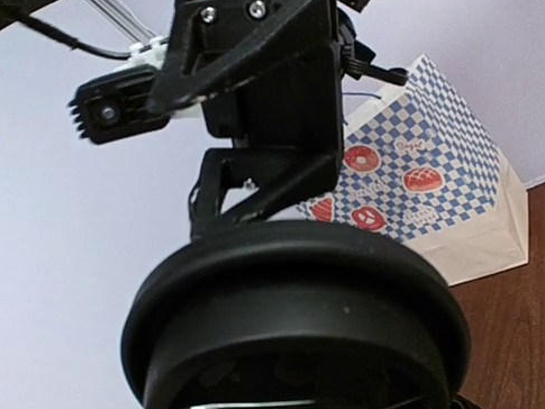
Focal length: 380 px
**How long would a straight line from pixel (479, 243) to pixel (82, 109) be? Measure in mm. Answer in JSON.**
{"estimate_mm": 468}

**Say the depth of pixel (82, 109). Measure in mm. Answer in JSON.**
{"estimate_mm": 177}

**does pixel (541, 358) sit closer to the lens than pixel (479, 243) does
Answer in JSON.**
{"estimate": true}

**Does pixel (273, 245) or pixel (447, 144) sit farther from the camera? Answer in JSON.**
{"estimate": "pixel (447, 144)"}

